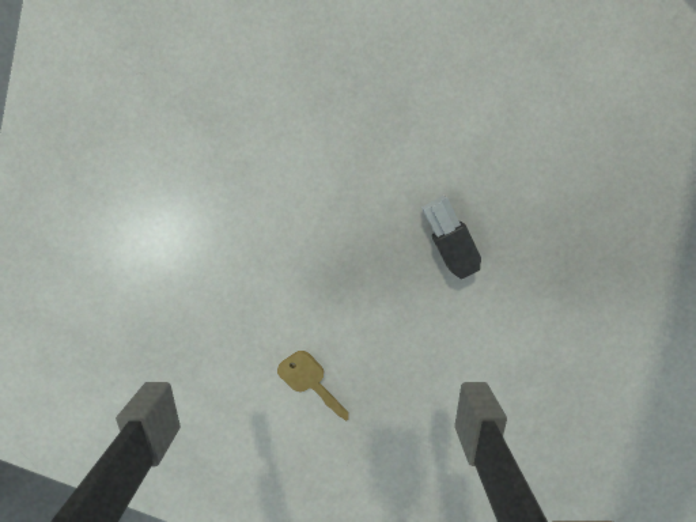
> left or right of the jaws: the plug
right
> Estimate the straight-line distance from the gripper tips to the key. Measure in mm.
77 mm
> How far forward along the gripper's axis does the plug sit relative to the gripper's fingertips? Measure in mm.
53 mm
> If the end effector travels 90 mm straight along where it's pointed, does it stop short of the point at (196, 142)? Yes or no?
no
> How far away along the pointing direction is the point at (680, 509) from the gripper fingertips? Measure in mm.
57 mm
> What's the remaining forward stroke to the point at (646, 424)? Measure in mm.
59 mm
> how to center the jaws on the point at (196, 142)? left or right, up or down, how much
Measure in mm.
58 mm left and 87 mm up
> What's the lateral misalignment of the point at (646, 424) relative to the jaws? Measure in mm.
193 mm right
